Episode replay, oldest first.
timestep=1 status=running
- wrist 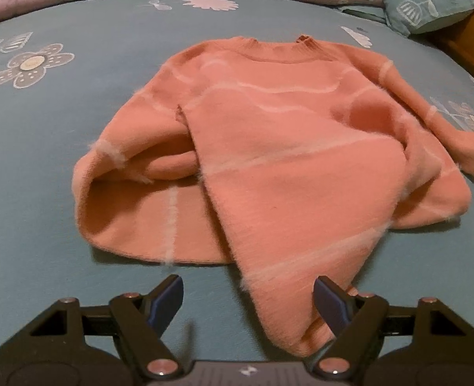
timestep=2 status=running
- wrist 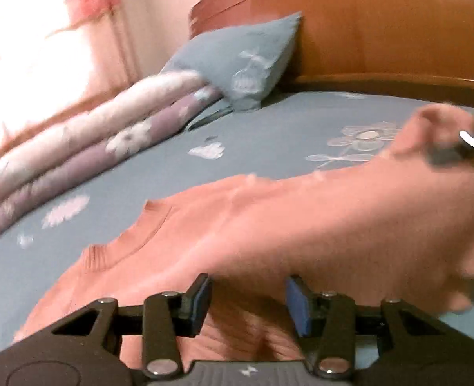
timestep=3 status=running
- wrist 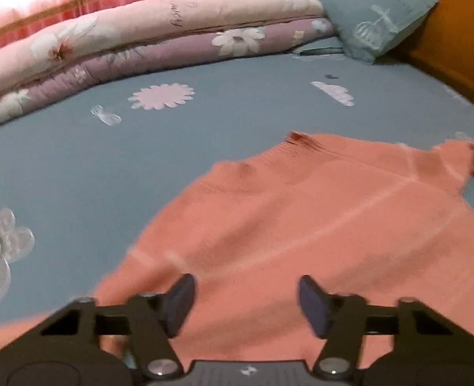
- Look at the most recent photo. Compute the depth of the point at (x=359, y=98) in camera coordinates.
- 61.8 cm
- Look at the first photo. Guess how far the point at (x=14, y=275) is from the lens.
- 18.5 cm
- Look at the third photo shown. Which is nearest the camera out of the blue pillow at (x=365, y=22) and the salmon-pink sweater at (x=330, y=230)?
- the salmon-pink sweater
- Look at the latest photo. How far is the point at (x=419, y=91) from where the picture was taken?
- 69.6 cm
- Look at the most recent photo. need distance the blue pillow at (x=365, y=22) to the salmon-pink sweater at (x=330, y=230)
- 81.7 cm
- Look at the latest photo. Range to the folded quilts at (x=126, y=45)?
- 69.3 cm
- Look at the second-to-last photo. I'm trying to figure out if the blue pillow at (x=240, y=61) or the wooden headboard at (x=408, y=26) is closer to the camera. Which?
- the wooden headboard
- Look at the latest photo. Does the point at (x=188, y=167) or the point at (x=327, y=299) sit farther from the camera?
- the point at (x=188, y=167)
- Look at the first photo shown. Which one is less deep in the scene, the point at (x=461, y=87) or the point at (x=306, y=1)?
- the point at (x=461, y=87)
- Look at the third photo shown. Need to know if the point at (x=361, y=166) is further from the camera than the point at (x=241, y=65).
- no
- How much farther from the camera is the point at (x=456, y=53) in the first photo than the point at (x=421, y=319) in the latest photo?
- 69.4 cm
